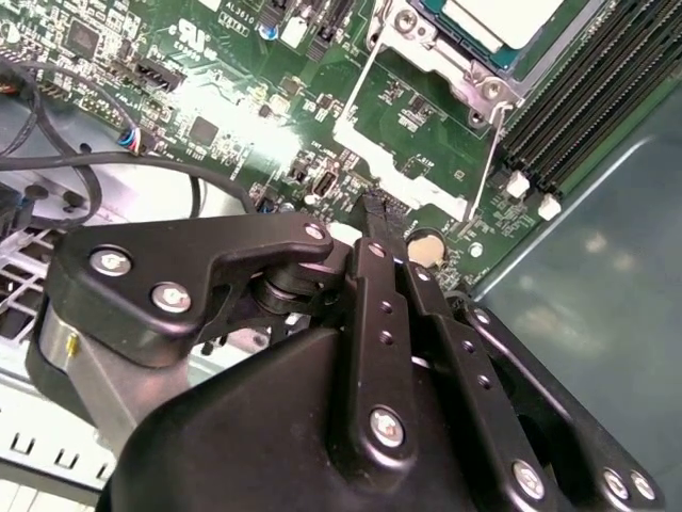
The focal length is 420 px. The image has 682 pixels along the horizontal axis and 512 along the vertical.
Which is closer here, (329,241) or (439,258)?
(329,241)

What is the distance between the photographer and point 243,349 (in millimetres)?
153

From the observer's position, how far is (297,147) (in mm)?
197

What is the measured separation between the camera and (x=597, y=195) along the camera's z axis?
194 mm

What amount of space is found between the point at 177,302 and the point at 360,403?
0.112 feet

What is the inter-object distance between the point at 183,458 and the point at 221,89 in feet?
0.55

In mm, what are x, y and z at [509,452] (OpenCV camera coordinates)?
(28, 33, 69)

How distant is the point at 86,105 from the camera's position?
0.19 meters

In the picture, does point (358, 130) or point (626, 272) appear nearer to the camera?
point (626, 272)

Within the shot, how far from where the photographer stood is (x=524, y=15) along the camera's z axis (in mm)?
160

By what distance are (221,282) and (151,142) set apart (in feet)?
0.44

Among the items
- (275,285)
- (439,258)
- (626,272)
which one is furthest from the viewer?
(439,258)

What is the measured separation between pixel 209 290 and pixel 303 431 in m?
0.03

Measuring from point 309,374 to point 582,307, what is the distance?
5.65 inches

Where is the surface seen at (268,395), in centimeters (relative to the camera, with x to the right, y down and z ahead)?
(-1.1, 2.2, 6.7)

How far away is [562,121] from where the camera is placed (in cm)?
18.5

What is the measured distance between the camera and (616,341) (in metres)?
0.15

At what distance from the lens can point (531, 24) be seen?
0.530ft

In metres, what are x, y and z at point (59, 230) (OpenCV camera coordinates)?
(-0.143, -0.012, 0.213)

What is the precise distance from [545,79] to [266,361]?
172 millimetres

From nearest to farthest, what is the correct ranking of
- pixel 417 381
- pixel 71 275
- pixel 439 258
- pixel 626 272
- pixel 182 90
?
pixel 71 275 → pixel 417 381 → pixel 626 272 → pixel 182 90 → pixel 439 258

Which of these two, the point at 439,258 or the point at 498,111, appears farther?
the point at 439,258

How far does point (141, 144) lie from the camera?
19.6cm
